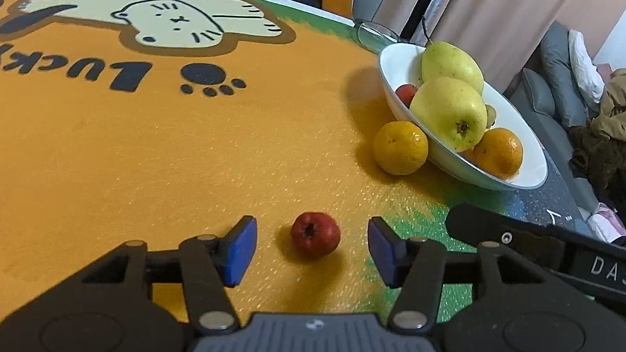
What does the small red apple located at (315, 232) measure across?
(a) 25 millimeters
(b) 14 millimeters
(a)
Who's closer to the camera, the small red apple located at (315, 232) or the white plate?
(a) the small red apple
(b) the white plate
(a)
